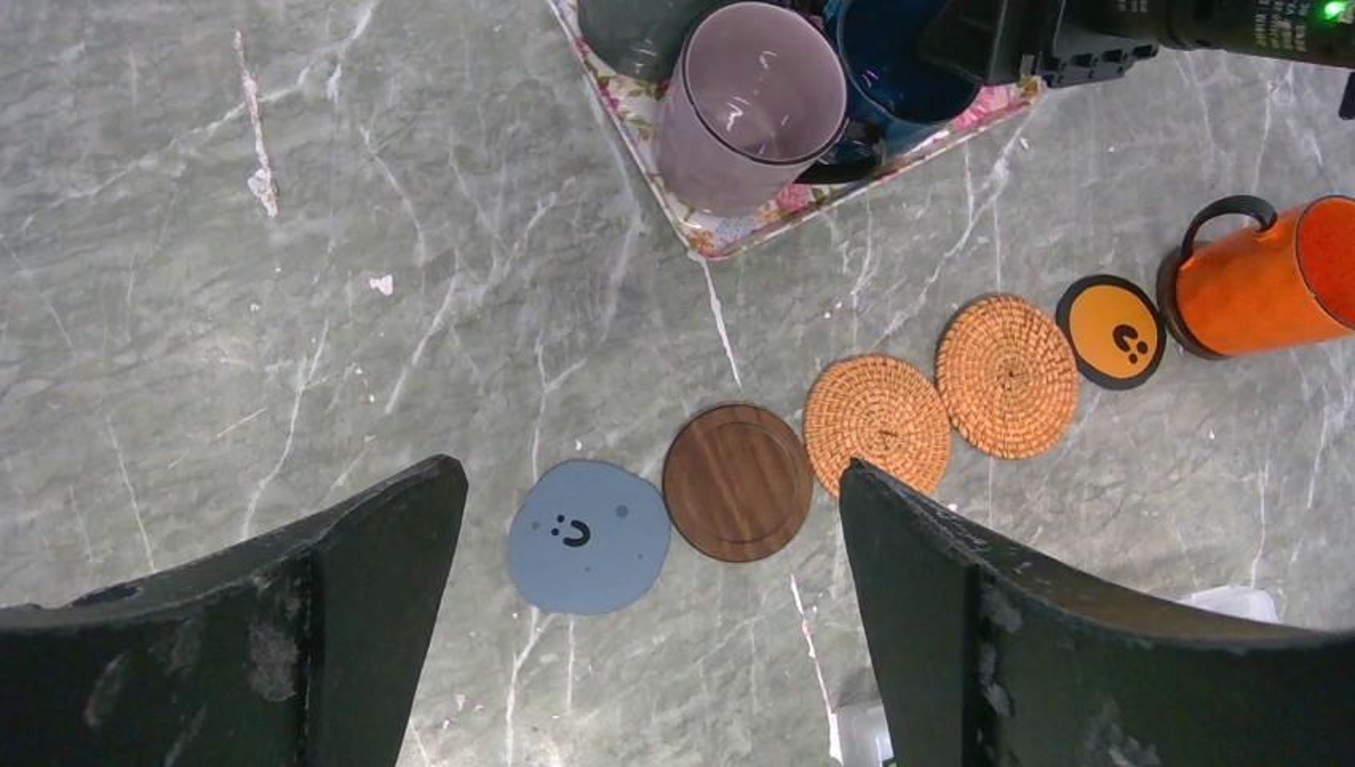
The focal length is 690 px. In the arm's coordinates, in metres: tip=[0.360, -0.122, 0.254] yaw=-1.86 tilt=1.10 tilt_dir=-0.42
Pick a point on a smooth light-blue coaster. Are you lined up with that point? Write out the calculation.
Smooth light-blue coaster: pixel (590, 531)
Spot straight below the gripper: (556, 500)
Offset right in the image ≈ 0.018 m
Offset up in the image ≈ -0.016 m
Image right, in the arm's axes = (cos(yaw), sin(yaw)) = (cos(-1.86), sin(-1.86)) = (-0.285, -0.958)
Image up, in the arm's axes = (-sin(yaw), cos(yaw)) = (0.958, -0.285)
Move = offset right × image right + offset up × image up = 0.018 × (-0.285, -0.958) + (-0.016) × (0.958, -0.285) = (-0.020, -0.013) m
New position = tip + move = (0.360, -0.122) + (-0.020, -0.013) = (0.340, -0.135) m
Length of the move = √((-0.020)² + (-0.013)²) = 0.024 m
Lined up (within 0.02 m)? 0.024 ≥ 0.02, so no
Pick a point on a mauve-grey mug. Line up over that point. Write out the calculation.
Mauve-grey mug: pixel (754, 99)
Spot straight below the gripper: (556, 500)
Offset right in the image ≈ 0.097 m
Offset up in the image ≈ 0.227 m
Image right, in the arm's axes = (cos(yaw), sin(yaw)) = (cos(-1.86), sin(-1.86)) = (-0.285, -0.958)
Image up, in the arm's axes = (-sin(yaw), cos(yaw)) = (0.958, -0.285)
Move = offset right × image right + offset up × image up = 0.097 × (-0.285, -0.958) + 0.227 × (0.958, -0.285) = (0.190, -0.158) m
New position = tip + move = (0.360, -0.122) + (0.190, -0.158) = (0.550, -0.280) m
Length of the move = √(0.190² + (-0.158)²) = 0.247 m
Lined up before the move (within 0.02 m)? 0.247 ≥ 0.02, so no
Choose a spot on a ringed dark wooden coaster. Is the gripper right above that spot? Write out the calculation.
Ringed dark wooden coaster: pixel (735, 467)
Spot straight below the gripper: (556, 500)
Offset right in the image ≈ 0.100 m
Offset up in the image ≈ 0.020 m
Image right, in the arm's axes = (cos(yaw), sin(yaw)) = (cos(-1.86), sin(-1.86)) = (-0.285, -0.958)
Image up, in the arm's axes = (-sin(yaw), cos(yaw)) = (0.958, -0.285)
Move = offset right × image right + offset up × image up = 0.100 × (-0.285, -0.958) + 0.020 × (0.958, -0.285) = (-0.009, -0.101) m
New position = tip + move = (0.360, -0.122) + (-0.009, -0.101) = (0.351, -0.223) m
Length of the move = √((-0.009)² + (-0.101)²) = 0.101 m
Lined up (within 0.02 m)? 0.101 ≥ 0.02, so no
